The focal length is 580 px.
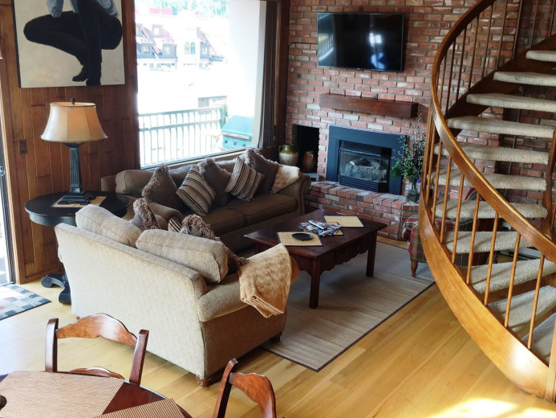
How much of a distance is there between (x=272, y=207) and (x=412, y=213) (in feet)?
4.86

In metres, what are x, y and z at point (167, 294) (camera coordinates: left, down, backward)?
(0.63, 0.49, -3.30)

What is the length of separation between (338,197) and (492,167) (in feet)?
5.64

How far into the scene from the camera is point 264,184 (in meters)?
6.13

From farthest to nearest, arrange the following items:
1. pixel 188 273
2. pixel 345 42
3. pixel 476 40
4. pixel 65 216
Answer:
1. pixel 345 42
2. pixel 476 40
3. pixel 65 216
4. pixel 188 273

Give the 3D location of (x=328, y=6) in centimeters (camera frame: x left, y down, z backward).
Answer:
(-58, -230, -665)

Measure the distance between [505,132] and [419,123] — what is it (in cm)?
181

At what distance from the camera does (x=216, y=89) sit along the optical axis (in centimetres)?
765

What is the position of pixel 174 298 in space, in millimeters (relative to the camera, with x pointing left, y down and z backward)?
(582, 503, -3269)

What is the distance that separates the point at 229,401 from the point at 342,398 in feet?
2.10

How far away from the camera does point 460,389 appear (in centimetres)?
348

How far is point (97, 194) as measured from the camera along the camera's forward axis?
4721 mm

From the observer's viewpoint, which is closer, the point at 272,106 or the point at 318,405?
the point at 318,405

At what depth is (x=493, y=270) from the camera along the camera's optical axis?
3961 millimetres

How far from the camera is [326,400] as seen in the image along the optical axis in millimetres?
3296

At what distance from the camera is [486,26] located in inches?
221

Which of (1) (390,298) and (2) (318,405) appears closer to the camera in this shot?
(2) (318,405)

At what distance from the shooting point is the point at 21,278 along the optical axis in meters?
4.73

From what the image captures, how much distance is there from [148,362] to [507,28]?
14.5ft

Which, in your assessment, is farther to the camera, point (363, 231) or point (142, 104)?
point (142, 104)

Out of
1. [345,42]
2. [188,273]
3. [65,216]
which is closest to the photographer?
[188,273]

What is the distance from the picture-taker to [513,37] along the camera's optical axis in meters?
5.50

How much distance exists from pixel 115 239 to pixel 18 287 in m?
1.59
